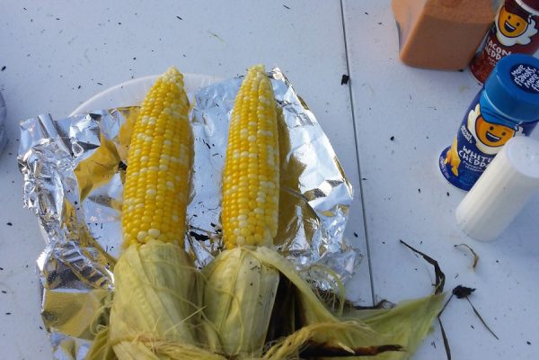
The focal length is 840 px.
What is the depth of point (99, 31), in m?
0.909
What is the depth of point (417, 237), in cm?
78.2
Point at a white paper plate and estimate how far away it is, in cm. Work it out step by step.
Position in the image: (137, 92)
Endpoints: (69, 115), (218, 77)
Size in pixels = √((218 - 69)² + (115 - 77)²) = 154 px
Physical size ≈ 15.2 cm
Distance = focal length × physical size / size in pixels = 840 × 15.2 / 154 = 82.9 cm
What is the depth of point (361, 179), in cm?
81.3
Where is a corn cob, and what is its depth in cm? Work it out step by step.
Position in the image: (247, 222)
Endpoints: (236, 355), (258, 66)
Size in pixels = √((258 - 236)² + (355 - 66)²) = 290 px
Physical size ≈ 24.3 cm
Distance = focal length × physical size / size in pixels = 840 × 24.3 / 290 = 70.4 cm
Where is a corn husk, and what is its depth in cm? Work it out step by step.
Position in the image: (240, 301)
Endpoints: (238, 247), (242, 355)
Size in pixels = √((242 - 238)² + (355 - 247)²) = 108 px
Physical size ≈ 8.5 cm
Distance = focal length × physical size / size in pixels = 840 × 8.5 / 108 = 66.1 cm
